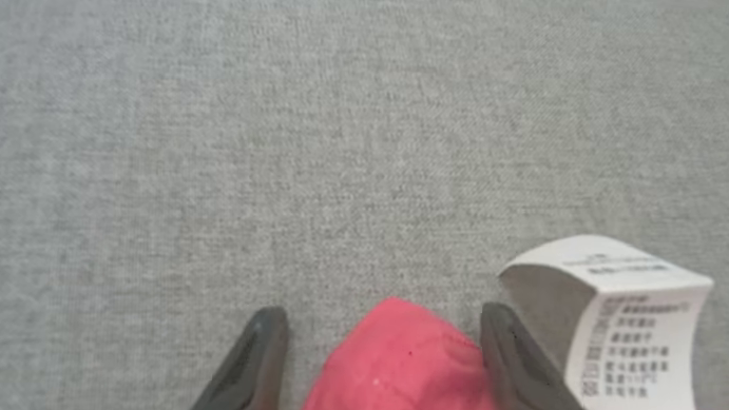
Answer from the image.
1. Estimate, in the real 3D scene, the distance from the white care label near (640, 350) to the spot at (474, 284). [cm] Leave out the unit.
3
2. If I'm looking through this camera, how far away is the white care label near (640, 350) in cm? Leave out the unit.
9
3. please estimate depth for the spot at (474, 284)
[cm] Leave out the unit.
11
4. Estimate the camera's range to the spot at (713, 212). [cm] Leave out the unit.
13
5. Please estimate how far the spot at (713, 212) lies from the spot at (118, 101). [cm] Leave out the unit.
15
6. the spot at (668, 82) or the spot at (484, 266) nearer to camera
spot at (484, 266)
